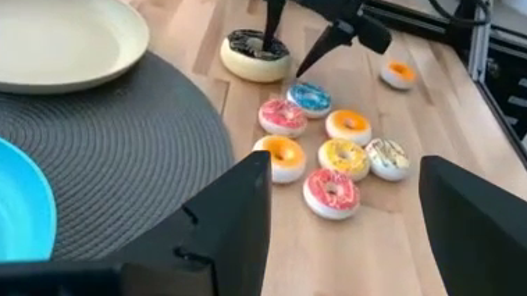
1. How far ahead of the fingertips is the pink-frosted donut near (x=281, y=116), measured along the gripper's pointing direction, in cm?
30.0
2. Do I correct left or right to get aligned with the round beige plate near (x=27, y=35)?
left
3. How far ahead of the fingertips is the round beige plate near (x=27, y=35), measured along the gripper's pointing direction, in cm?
32.0
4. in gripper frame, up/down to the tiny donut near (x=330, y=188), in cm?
down: 14.2
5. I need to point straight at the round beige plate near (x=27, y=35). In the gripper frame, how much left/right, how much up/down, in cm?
left: 28.1, down: 3.7
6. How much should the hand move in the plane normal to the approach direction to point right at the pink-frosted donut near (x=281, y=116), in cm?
left: 4.0, down: 11.1
